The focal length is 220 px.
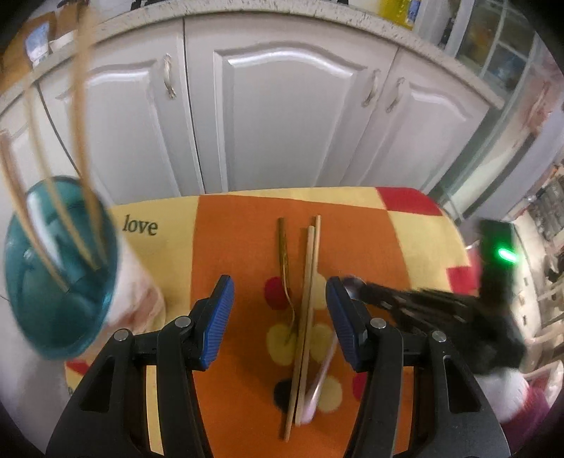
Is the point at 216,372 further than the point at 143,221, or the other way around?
the point at 143,221

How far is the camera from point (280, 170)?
627 millimetres

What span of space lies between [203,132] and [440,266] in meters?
0.57

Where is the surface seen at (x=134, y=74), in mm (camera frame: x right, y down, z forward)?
(-311, -336, 296)

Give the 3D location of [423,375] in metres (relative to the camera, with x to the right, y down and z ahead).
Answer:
(0.054, 0.055, 0.054)

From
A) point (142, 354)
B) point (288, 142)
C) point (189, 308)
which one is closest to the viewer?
point (142, 354)

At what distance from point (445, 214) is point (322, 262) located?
0.27 meters

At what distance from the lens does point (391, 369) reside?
5.2 centimetres

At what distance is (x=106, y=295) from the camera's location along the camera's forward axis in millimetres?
86

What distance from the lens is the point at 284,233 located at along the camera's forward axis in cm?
25.1

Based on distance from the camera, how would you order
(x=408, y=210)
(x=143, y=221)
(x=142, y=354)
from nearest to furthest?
(x=142, y=354), (x=143, y=221), (x=408, y=210)

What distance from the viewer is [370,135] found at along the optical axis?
526 millimetres

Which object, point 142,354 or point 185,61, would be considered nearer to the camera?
point 142,354

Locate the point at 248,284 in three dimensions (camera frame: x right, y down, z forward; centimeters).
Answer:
(-3.2, 5.5, 21.7)

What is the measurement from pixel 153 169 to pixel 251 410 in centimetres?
63.5

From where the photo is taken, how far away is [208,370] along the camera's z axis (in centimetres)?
16.6

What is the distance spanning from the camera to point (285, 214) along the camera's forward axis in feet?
0.88

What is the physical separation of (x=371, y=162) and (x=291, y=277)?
0.55 metres

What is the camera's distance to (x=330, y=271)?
234 mm

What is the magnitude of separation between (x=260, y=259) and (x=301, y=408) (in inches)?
6.41

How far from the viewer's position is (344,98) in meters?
0.43

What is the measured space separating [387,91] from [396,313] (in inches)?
20.04
